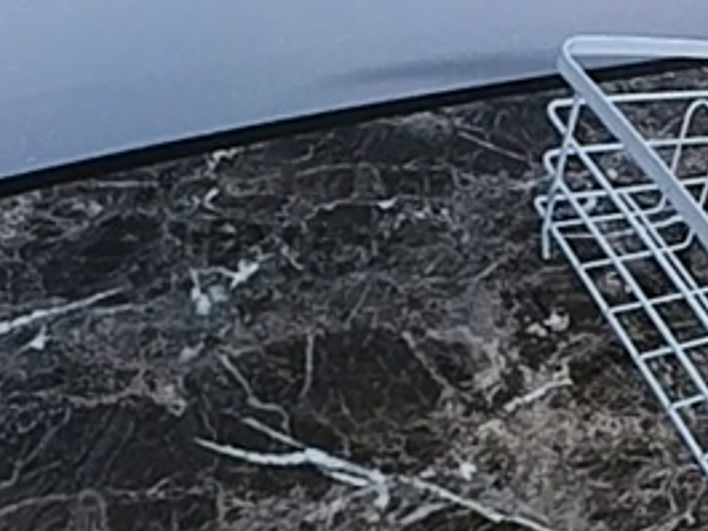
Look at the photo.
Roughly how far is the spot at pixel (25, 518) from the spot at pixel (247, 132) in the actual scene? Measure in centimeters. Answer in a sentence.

Measured point to point, the spot at pixel (25, 518) and the spot at pixel (247, 132) are 26.4 cm apart.

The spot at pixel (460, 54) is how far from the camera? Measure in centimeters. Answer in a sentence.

From where the picture was taken, the spot at pixel (460, 54) is about 60.1 cm away.

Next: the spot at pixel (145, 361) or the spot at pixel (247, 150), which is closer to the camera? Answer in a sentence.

Looking at the spot at pixel (145, 361) and the spot at pixel (247, 150), what sits nearer the lens is the spot at pixel (145, 361).

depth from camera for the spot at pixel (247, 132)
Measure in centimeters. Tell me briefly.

The depth of the spot at pixel (247, 132) is 51.5 cm.

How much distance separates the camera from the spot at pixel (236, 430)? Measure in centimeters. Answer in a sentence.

The camera is separated from the spot at pixel (236, 430) by 37.4 cm.

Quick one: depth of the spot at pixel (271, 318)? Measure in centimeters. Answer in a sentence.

From the lens, the spot at pixel (271, 318) is about 42.0 cm away.

